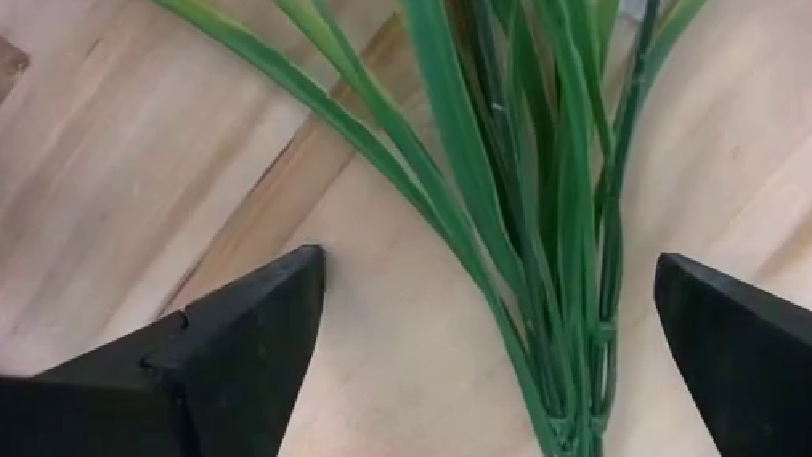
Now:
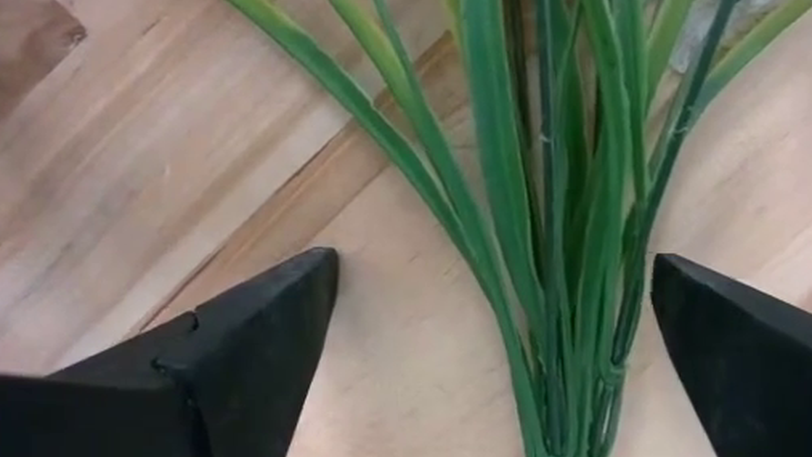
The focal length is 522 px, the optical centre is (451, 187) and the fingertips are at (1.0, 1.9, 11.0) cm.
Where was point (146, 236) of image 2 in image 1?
[126, 255]
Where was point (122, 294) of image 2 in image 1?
[110, 314]
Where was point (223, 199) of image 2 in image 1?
[194, 207]
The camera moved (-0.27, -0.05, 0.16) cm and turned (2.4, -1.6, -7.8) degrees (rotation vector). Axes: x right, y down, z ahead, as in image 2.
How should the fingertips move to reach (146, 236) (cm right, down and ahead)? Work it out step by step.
Same point in image 1: (126, 255)
Lens distortion: small
With the camera's turn undone = (126, 255) rotated by (-2.4, 1.6, 7.8) degrees = (137, 233)
Parallax in x = 137 - 146 = -9 px, too small to triangulate
Depth ≈ 9.1 cm
Right of the camera = (x - centre x) * depth / focal length = (146 - 451) * 9.1 / 522 = -5.3 cm
Down from the camera = (y - centre y) * depth / focal length = (236 - 187) * 9.1 / 522 = 0.9 cm
From the fingertips = (right, down, depth) - fingertips = (-5.3, 0.9, 9.1) - (1.0, 1.9, 11.0) = (-6.3, -1.0, -1.9) cm
Between the fingers? no
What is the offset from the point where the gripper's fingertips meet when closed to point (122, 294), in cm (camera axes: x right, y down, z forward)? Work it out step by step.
Same point in image 1: (110, 314)
Lens distortion: small
With the camera's turn undone = (110, 314) rotated by (-2.4, 1.6, 7.8) degrees = (112, 289)
Parallax in x = 112 - 122 = -10 px
Pixels from centre = 112 - 451 = -339 px
Depth = (focal length * move right - pixels from centre * move ahead) / parallax = (522 * (-0.27) - (-339) * 0.16) / (-10) = (-140.94 - (-54.24)) / (-10) = -86.7 / (-10) = 8.7 cm
Right of the camera = (x - centre x) * depth / focal length = (122 - 451) * 8.7 / 522 = -5.5 cm
Down from the camera = (y - centre y) * depth / focal length = (294 - 187) * 8.7 / 522 = 1.8 cm
From the fingertips = (right, down, depth) - fingertips = (-5.5, 1.8, 8.7) - (1.0, 1.9, 11.0) = (-6.5, -0.1, -2.3) cm
Between the fingers? no
